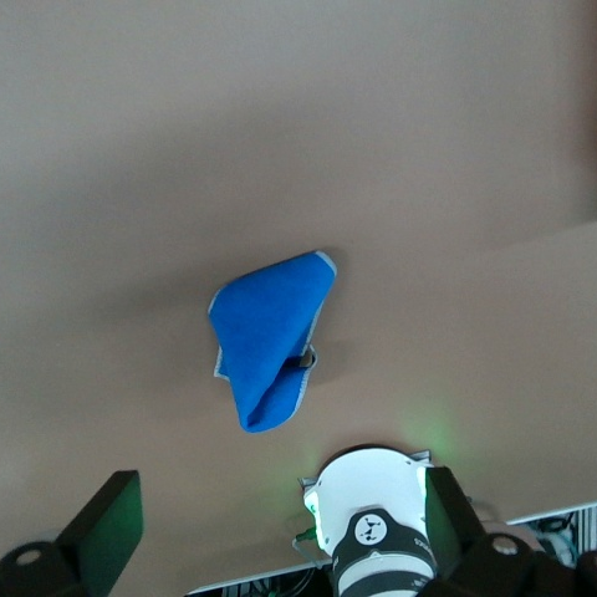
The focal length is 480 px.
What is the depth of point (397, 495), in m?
0.596
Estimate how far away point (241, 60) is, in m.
0.404
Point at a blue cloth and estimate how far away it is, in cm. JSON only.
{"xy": [263, 314], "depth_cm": 48.8}
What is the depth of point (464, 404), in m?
0.620
